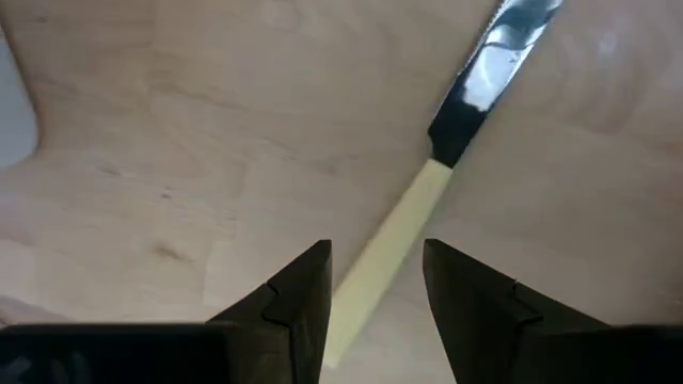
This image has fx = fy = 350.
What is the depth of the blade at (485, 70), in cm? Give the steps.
Real span ≈ 1.6 cm
Edge pixels: (469, 60), (507, 85)
Apparent span = sqrt((507 - 469)^2 + (85 - 60)^2) = 45 px
Distance from the camera = focal length * real span / apparent span = 350 * 1.6 / 45 = 12.4 cm
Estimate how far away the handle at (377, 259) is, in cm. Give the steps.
Real span ≈ 1.8 cm
Edge pixels: (363, 250), (396, 271)
Apparent span = sqrt((396 - 363)^2 + (271 - 250)^2) = 39 px
Distance from the camera = focal length * real span / apparent span = 350 * 1.8 / 39 = 16.2 cm
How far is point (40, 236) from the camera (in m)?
0.186
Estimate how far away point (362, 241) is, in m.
0.153
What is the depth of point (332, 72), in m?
0.125
